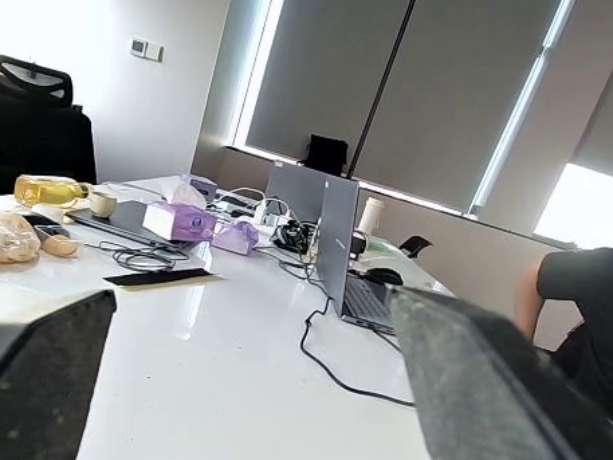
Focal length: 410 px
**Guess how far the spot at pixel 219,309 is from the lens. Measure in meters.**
Looks like 0.583 meters.

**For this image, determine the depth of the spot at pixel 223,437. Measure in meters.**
About 0.322 meters from the camera.

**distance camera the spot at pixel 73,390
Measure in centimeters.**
7.4 centimeters, roughly.

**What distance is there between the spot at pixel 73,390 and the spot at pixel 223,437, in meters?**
0.288 meters

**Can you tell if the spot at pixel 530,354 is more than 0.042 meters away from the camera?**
yes

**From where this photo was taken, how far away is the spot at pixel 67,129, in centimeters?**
The depth is 160.6 centimeters.

